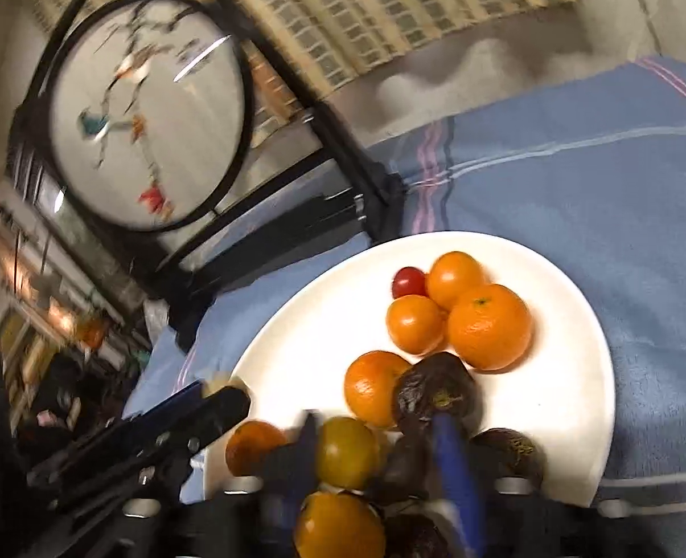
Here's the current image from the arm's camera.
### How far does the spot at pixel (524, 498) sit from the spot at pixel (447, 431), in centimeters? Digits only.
3.5

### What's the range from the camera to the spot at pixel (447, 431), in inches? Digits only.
3.7

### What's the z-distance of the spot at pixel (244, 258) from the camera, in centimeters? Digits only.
42.3

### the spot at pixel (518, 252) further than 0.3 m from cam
no

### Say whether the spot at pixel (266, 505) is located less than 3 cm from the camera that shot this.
no

